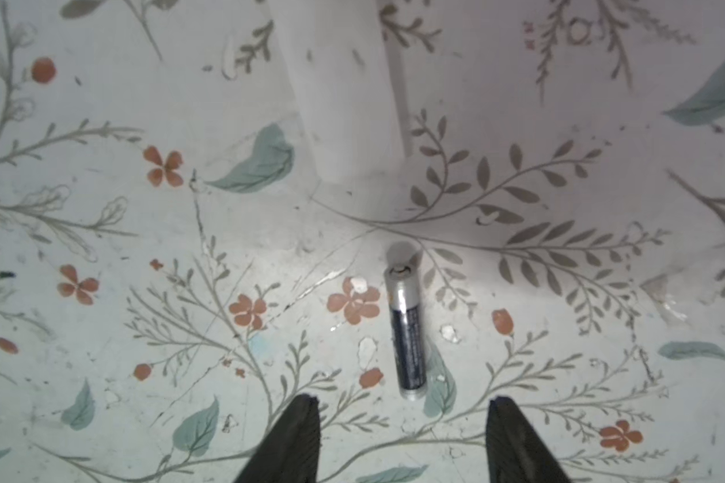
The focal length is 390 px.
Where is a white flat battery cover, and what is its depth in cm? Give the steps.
Pixel: (333, 41)
Edges: (280, 48), (380, 27)
Span in the image = sqrt((380 - 280)**2 + (48 - 27)**2) = 102 px
True span ~ 2.5 cm
Distance = focal length * true span / span in the image = 390 * 2.5 / 102 = 9.6 cm
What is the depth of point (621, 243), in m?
0.114
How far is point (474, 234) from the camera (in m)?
0.115
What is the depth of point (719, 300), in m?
0.118
